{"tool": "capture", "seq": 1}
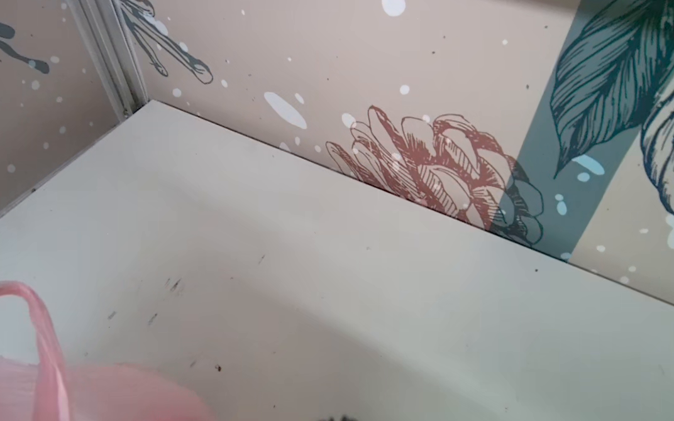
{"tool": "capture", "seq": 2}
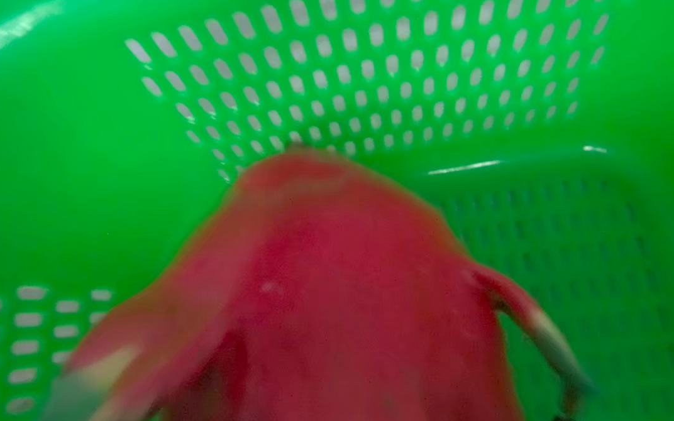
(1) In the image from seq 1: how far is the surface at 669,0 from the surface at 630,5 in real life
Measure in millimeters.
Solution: 23
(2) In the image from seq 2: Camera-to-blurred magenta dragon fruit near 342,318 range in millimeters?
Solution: 87
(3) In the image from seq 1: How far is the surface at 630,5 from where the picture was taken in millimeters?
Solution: 310
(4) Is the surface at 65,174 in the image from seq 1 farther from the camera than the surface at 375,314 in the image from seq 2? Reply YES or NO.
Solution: YES
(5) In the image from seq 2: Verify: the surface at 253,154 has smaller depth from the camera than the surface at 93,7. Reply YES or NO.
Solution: NO
